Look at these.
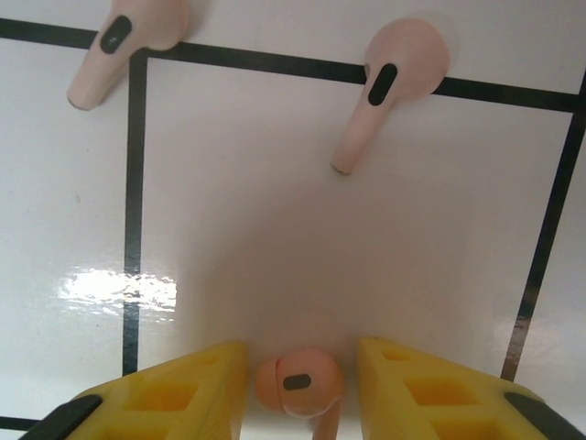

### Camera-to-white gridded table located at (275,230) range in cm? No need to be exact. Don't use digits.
Nine centimetres.

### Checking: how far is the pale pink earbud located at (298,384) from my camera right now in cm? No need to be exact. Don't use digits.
Eight centimetres.

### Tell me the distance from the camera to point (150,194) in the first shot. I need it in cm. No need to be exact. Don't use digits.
Eight centimetres.

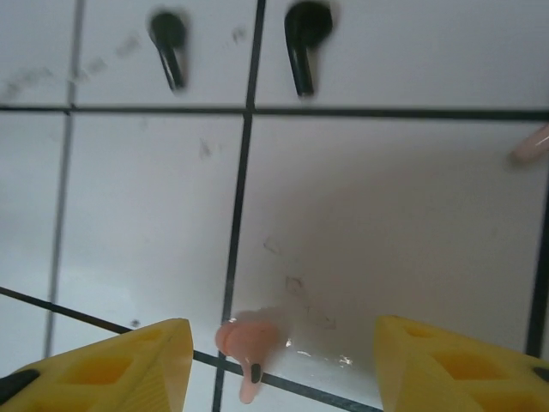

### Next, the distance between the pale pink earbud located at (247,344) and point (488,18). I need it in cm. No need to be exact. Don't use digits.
Thirteen centimetres.

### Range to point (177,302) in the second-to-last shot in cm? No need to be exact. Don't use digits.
Nine centimetres.

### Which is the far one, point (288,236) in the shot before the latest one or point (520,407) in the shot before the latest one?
Point (288,236) in the shot before the latest one.

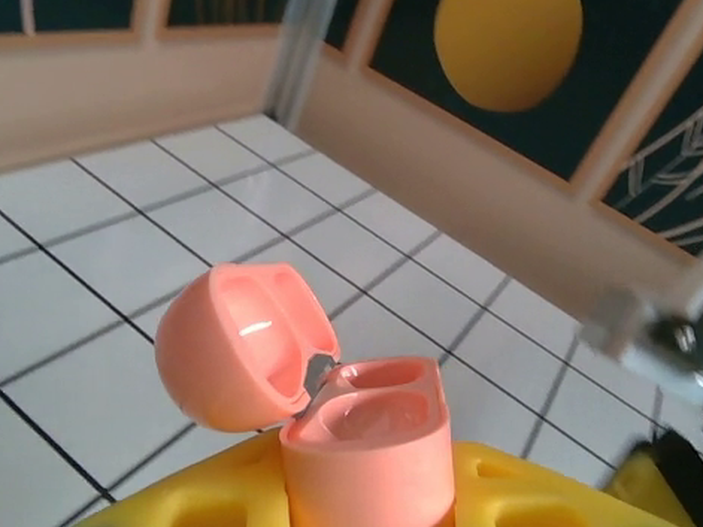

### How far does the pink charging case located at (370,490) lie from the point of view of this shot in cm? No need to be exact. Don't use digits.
Six centimetres.

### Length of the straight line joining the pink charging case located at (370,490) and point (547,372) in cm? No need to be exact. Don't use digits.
Fifty-five centimetres.

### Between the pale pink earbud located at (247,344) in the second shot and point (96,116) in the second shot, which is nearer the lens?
The pale pink earbud located at (247,344) in the second shot.

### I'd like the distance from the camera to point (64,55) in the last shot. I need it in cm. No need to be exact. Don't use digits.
Fifty-five centimetres.

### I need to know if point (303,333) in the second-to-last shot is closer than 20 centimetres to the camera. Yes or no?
Yes.

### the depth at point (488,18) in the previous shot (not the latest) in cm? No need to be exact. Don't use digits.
Ten centimetres.

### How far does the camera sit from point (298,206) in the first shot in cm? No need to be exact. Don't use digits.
Nine centimetres.

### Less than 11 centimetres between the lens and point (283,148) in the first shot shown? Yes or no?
Yes.

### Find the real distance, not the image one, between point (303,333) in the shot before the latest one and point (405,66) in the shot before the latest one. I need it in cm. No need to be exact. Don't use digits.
Ten centimetres.

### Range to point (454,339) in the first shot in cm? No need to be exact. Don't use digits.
Nine centimetres.

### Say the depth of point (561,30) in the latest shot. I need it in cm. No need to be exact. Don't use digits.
Sixty-five centimetres.

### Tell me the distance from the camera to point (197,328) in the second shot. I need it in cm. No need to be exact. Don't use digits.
Fourteen centimetres.

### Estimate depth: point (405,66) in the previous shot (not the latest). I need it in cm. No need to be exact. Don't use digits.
Eleven centimetres.

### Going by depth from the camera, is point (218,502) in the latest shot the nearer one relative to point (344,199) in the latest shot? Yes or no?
Yes.

